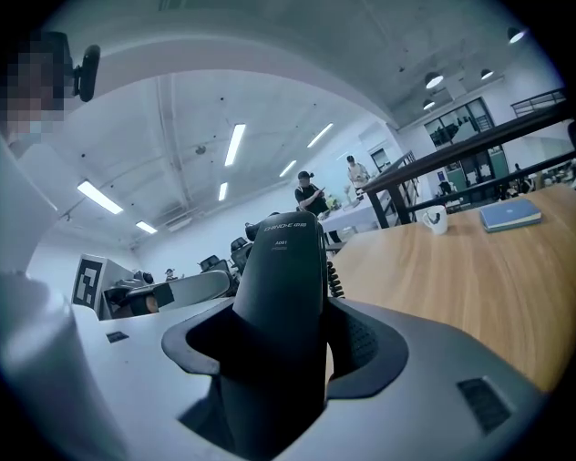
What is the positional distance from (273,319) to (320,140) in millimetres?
6020

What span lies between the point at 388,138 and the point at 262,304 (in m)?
5.608

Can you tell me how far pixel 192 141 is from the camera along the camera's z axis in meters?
2.462

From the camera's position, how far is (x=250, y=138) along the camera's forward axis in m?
3.515

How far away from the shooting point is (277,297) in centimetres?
8.7

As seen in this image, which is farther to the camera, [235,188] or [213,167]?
[235,188]

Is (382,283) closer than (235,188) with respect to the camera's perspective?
Yes

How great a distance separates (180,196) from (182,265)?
8.467 ft

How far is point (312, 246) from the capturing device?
10.3cm

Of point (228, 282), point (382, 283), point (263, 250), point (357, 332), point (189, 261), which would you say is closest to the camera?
point (357, 332)

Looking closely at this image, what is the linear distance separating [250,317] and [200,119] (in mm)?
3509

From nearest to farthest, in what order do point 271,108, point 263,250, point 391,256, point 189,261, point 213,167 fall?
1. point 263,250
2. point 391,256
3. point 271,108
4. point 213,167
5. point 189,261

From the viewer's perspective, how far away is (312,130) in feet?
14.667

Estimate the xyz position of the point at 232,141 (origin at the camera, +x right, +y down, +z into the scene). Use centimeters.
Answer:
(-104.4, -170.2, 225.4)

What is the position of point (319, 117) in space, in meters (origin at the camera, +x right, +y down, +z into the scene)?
(1.126, -3.986, 3.987)

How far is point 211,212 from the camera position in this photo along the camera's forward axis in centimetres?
509.4

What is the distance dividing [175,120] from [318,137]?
3.965 meters

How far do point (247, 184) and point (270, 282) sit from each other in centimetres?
641.9

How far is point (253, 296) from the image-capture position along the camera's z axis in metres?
0.088

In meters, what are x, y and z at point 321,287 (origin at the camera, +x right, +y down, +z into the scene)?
(0.023, 0.039, 0.089)

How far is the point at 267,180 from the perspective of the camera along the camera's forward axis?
6.230 m

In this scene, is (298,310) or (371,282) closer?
(298,310)

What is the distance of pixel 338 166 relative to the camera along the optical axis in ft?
16.083
